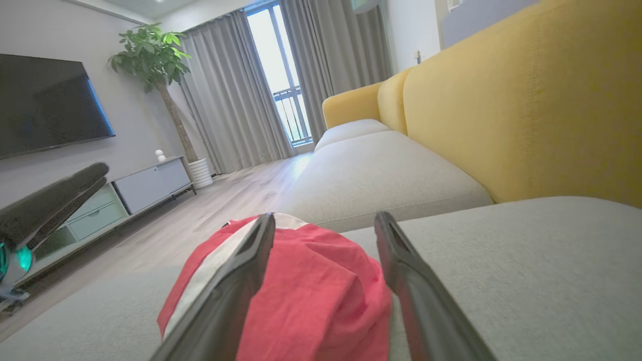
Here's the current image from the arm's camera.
How far away from the viewer does the spot at x=126, y=293 sit in meters?
Answer: 0.43
What's the length of the vector from the spot at x=343, y=305 to the spot at x=110, y=105 in meters?
Answer: 3.34
whether the spot at x=343, y=305 is farther from the viewer than the spot at x=110, y=105
Answer: no
What's farther from the viewpoint: the spot at x=280, y=138 or the spot at x=393, y=24?
Answer: spot at x=280, y=138
Which object lies further away from the lens, the spot at x=271, y=314 or the spot at x=146, y=204?
Answer: spot at x=146, y=204
Estimate the distance that separates the spot at x=280, y=138 and the spot at x=146, y=204. Use meters.
Answer: 2.01
Find the real distance, not the image one, between the spot at x=393, y=24 and the spot at x=271, y=314. Use meters.
Answer: 3.10
